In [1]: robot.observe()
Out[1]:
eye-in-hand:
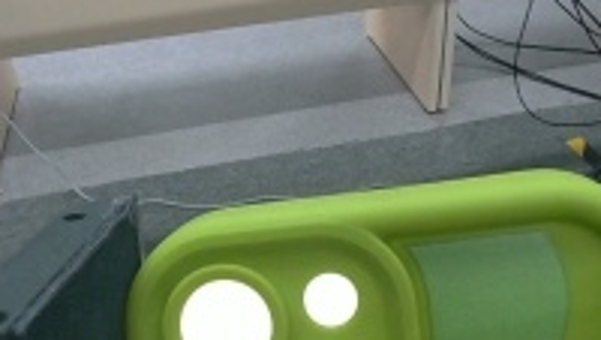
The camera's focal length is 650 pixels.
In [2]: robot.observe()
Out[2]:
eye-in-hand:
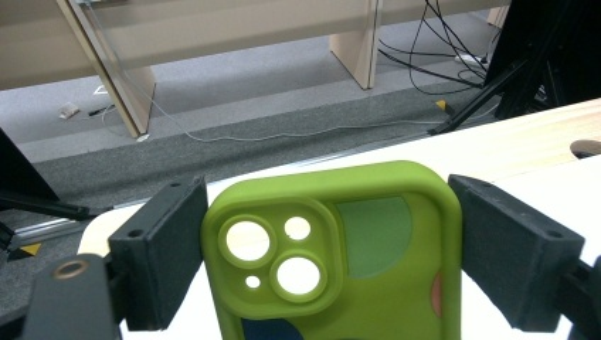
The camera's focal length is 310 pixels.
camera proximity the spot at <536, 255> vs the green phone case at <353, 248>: spot at <536, 255>
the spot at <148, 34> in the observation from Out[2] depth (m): 1.27
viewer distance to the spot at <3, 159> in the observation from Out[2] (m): 0.89
